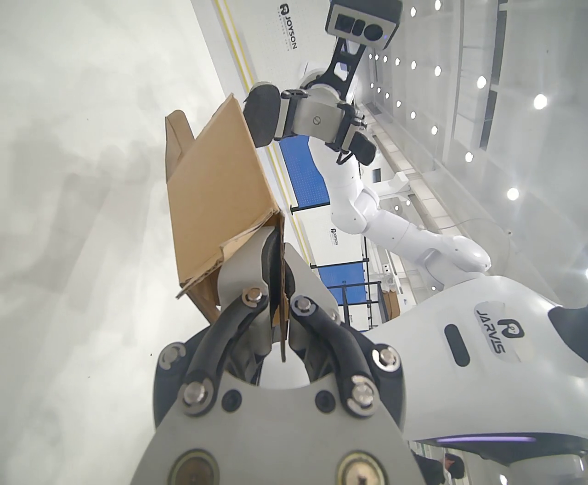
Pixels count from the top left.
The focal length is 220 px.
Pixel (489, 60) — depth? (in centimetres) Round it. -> Around 309 cm
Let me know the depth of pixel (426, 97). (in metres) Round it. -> Around 4.76 m
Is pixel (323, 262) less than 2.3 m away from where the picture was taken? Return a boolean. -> False
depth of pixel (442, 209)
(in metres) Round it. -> Around 4.94 m
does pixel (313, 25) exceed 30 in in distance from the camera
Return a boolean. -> True
